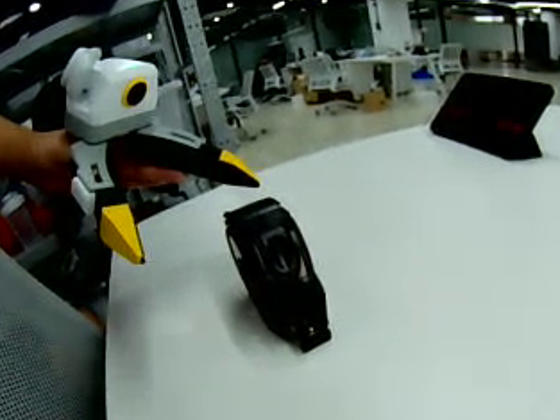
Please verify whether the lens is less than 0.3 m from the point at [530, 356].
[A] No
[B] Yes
B

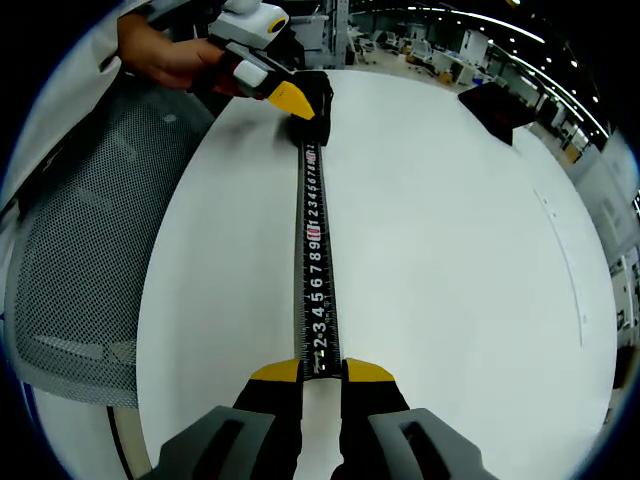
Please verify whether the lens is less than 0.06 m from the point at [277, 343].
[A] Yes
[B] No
B

